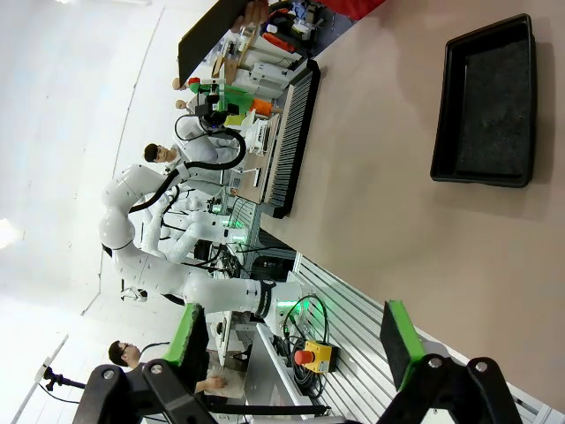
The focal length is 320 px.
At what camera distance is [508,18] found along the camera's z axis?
0.231 metres

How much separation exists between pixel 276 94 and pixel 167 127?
1903mm

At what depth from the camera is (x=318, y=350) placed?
78.1 centimetres

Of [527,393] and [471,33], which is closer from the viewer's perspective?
[527,393]

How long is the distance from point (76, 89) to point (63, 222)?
2209 mm

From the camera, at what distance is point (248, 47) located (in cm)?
386.5

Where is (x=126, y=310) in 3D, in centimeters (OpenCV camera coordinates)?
(-256.6, 148.8, 461.2)

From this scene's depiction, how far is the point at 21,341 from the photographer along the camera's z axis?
2.697 metres

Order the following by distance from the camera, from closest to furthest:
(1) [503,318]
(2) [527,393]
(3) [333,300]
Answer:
1. (2) [527,393]
2. (1) [503,318]
3. (3) [333,300]

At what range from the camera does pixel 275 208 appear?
0.891m

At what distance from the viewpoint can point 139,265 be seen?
0.872 m

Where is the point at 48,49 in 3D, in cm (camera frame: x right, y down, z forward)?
(-396.2, -285.9, 373.5)

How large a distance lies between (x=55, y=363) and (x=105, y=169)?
120.85 inches

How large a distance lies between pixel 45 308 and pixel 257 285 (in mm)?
4471

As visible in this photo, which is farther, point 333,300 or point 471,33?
point 333,300

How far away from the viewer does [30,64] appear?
3.665 meters

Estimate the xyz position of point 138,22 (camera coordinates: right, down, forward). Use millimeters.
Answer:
(-2389, -3229, 4120)

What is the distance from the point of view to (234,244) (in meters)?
2.180

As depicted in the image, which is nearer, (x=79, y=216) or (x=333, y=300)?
(x=333, y=300)

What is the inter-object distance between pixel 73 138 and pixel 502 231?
553.6cm

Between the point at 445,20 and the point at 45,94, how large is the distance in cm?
576.8

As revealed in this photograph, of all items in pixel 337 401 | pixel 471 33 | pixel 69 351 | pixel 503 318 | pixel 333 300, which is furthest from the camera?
pixel 69 351

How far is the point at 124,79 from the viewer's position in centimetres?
429.9
